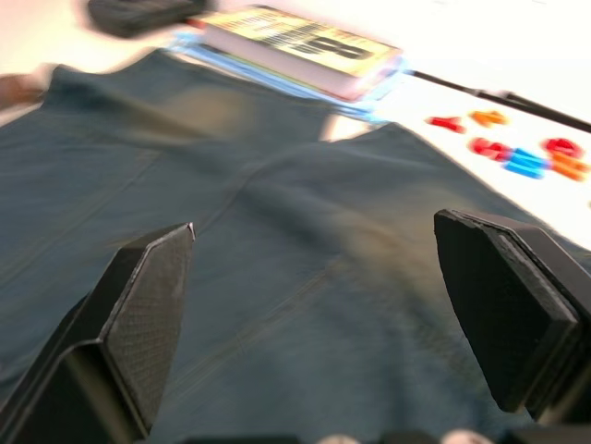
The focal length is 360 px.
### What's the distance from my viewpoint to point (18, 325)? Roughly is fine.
roughly 20 centimetres

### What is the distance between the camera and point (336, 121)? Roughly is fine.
roughly 42 centimetres

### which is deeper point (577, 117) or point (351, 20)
point (351, 20)

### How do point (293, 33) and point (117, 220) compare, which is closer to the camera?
point (117, 220)

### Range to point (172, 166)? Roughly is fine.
roughly 33 centimetres

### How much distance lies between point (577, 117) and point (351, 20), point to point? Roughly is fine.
roughly 36 centimetres

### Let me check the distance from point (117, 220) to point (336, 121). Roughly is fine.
roughly 27 centimetres

